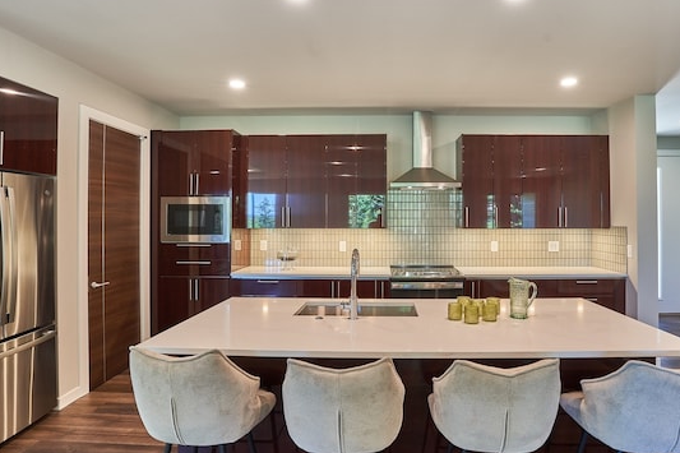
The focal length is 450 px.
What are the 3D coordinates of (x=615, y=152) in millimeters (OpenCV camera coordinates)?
(2745, -738, 4457)

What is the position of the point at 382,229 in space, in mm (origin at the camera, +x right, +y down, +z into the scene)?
(459, 25, 4890)

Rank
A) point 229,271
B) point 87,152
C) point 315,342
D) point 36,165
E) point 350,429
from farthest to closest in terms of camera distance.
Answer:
point 229,271
point 87,152
point 36,165
point 315,342
point 350,429

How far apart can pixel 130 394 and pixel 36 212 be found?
1612 millimetres

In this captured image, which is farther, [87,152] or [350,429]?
[87,152]

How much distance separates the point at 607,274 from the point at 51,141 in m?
4.82

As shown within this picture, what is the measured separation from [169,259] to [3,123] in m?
1.99

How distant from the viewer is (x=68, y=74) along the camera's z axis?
132 inches

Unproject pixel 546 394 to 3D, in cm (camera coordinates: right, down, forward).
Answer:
(77, 63, 170)

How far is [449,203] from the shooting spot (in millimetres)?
4951

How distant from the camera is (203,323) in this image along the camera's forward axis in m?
2.39

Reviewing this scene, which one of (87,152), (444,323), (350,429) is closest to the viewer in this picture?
(350,429)

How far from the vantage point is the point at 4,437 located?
2.77m

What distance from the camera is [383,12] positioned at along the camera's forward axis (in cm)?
249

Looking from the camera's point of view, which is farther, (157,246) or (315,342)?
(157,246)

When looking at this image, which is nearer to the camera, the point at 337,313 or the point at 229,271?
the point at 337,313

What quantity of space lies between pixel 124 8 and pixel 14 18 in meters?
0.74

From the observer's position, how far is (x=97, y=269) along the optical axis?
3.68 metres

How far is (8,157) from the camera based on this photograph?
2.75 m

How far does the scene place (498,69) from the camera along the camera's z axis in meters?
3.45

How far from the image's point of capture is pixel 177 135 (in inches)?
175

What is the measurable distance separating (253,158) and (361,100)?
4.17 ft

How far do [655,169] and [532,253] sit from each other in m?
1.40
